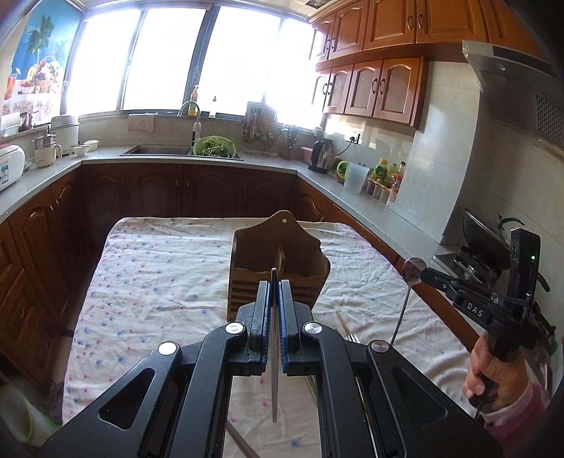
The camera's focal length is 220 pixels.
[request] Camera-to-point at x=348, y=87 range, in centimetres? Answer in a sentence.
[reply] In camera coordinates, the point at x=348, y=87 has a depth of 121.4 centimetres.
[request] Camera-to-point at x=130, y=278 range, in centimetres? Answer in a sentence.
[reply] In camera coordinates, the point at x=130, y=278 has a depth of 37.0 centimetres.
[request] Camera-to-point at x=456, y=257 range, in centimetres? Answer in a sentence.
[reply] In camera coordinates, the point at x=456, y=257 has a depth of 60.4 centimetres.
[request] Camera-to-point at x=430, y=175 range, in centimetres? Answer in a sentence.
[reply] In camera coordinates, the point at x=430, y=175 has a depth of 79.6 centimetres.
